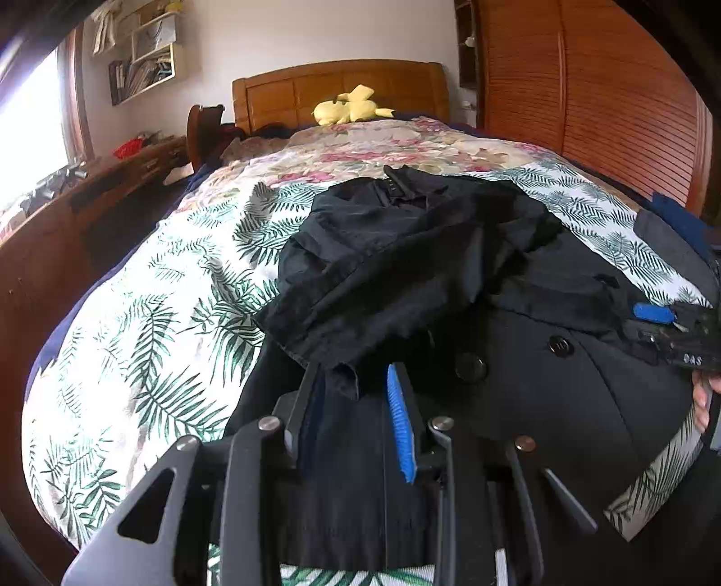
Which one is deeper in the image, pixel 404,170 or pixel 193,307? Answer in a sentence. Of pixel 193,307 and pixel 404,170, the one farther from the camera is pixel 404,170.
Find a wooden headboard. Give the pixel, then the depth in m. 338,86, 1.412 m
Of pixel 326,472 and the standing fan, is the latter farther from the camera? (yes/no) I can't answer that: there isn't a standing fan in the photo.
